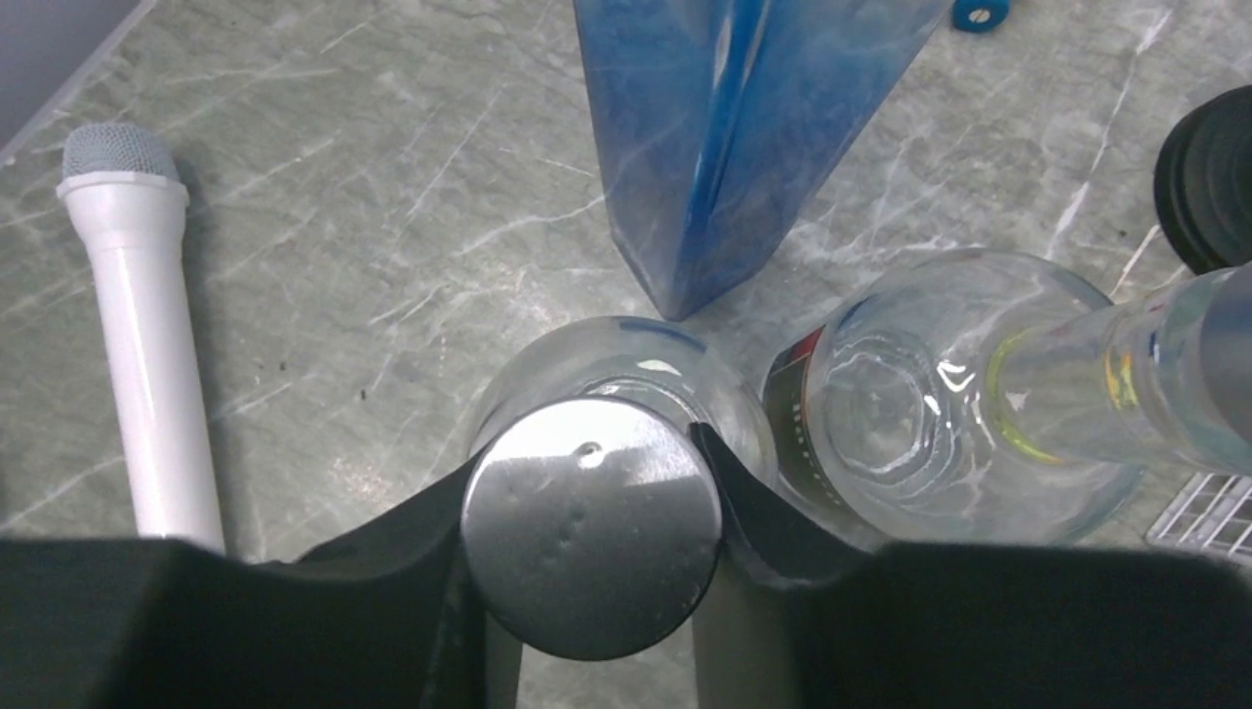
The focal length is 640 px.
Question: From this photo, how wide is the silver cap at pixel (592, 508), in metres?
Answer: 0.034 metres wide.

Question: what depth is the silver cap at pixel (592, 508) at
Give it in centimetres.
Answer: Its depth is about 8.5 centimetres.

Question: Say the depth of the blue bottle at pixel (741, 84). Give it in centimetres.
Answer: It's 11.5 centimetres away.

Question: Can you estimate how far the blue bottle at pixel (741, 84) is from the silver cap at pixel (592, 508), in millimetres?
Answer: Around 79 millimetres.

